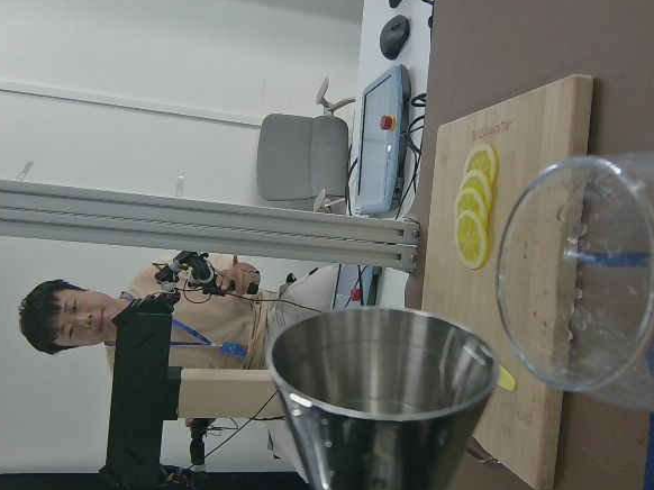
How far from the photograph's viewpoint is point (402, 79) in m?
1.028

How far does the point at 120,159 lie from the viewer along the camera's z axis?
7.954 ft

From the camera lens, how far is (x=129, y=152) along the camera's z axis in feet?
7.989

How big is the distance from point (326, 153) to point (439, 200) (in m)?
1.891

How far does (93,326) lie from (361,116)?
40.93 inches

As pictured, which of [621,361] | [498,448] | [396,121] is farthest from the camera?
[396,121]

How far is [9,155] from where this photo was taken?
2.307m

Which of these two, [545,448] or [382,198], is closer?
[545,448]

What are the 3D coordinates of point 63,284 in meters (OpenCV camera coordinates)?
(-0.828, 0.125, 1.648)

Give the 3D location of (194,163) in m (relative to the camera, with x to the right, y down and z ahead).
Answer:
(-0.633, -0.391, 2.512)

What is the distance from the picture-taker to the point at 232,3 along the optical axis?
2.567 meters

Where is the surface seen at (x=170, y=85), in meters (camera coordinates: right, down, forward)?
(-0.745, -0.756, 2.487)

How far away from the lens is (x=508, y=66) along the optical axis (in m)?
0.523

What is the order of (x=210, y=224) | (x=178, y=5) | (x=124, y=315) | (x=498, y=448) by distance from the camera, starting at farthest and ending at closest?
(x=178, y=5) → (x=124, y=315) → (x=210, y=224) → (x=498, y=448)

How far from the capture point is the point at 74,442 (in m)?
2.339

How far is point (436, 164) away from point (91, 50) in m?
2.295

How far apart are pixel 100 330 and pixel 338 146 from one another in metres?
1.352

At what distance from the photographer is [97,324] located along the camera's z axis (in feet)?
5.288

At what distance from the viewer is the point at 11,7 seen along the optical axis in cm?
232.5

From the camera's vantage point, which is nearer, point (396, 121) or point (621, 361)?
point (621, 361)

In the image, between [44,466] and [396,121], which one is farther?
[44,466]

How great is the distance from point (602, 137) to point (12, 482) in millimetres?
2672

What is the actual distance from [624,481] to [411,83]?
837mm
